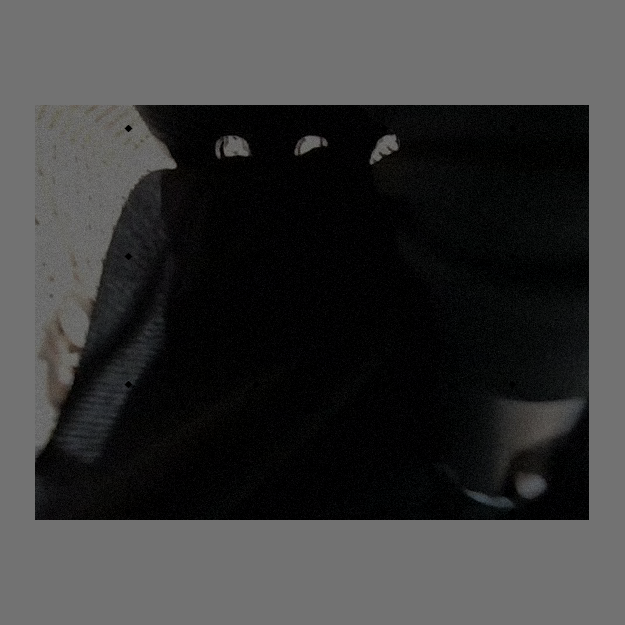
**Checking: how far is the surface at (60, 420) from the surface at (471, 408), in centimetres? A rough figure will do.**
9

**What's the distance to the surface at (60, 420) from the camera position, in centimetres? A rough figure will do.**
8

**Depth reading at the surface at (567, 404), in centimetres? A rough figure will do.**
7

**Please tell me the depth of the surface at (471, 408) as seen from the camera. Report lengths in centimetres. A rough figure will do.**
8

